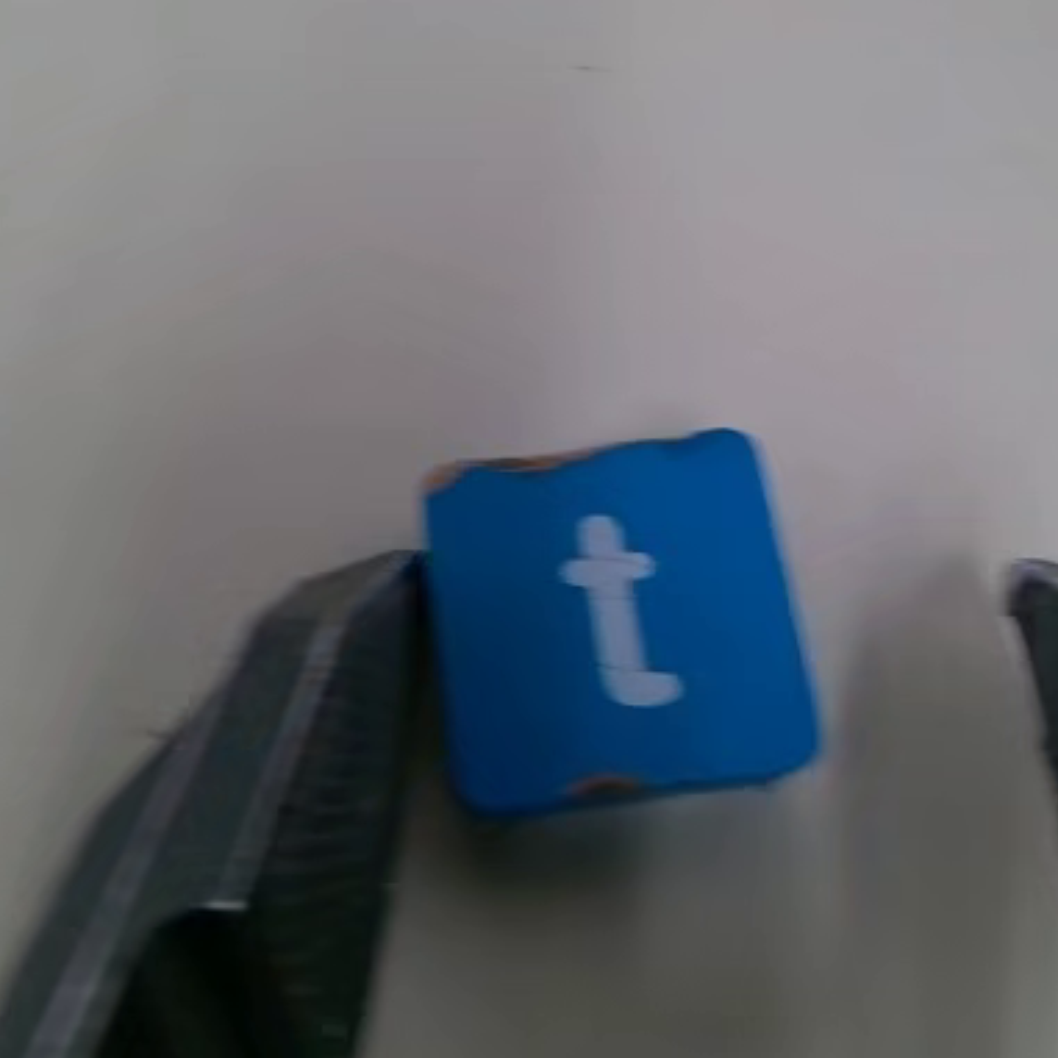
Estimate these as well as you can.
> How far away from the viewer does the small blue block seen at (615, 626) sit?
Roughly 9.3 cm from the viewpoint.
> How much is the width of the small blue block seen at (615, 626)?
Around 3.0 cm across.
